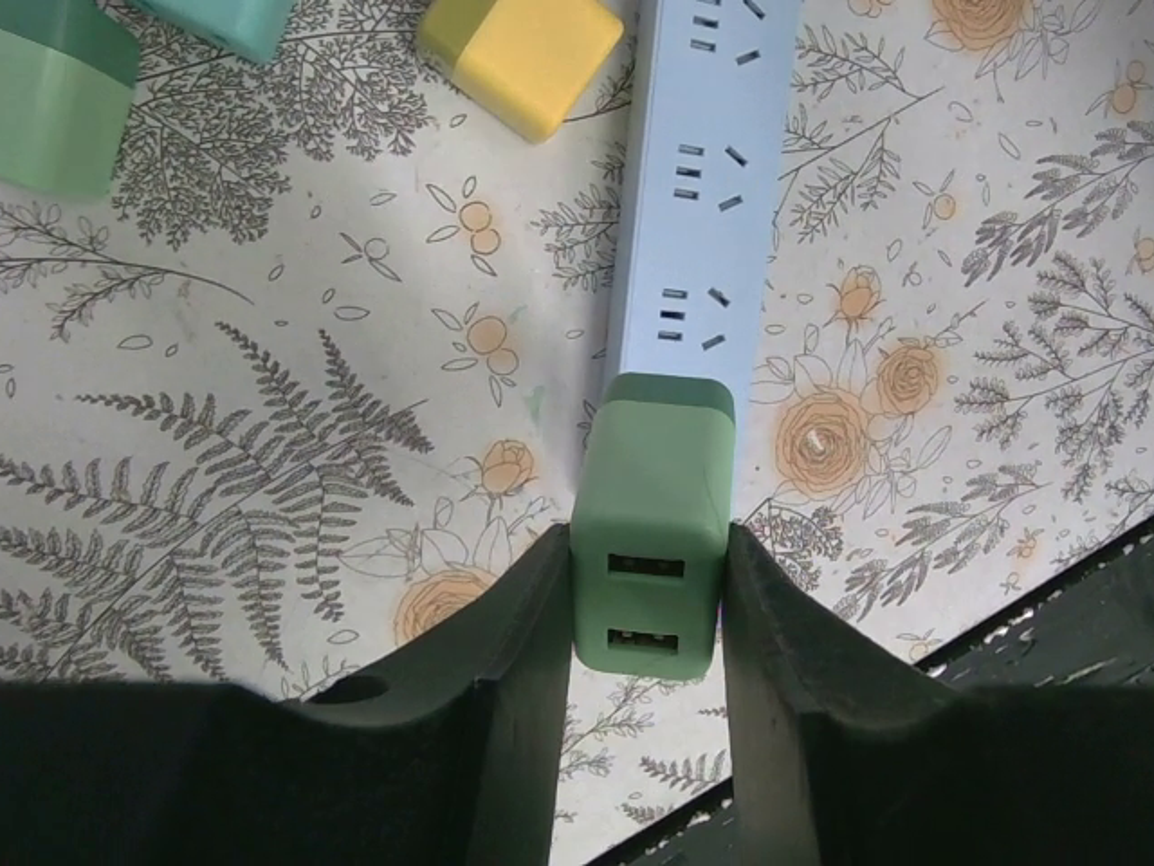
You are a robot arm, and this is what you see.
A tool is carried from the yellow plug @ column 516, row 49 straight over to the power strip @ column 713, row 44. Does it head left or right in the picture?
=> right
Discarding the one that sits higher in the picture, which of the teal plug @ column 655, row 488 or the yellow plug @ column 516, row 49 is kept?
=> the teal plug
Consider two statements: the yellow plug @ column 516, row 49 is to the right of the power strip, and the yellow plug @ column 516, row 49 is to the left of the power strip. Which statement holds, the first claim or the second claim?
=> the second claim
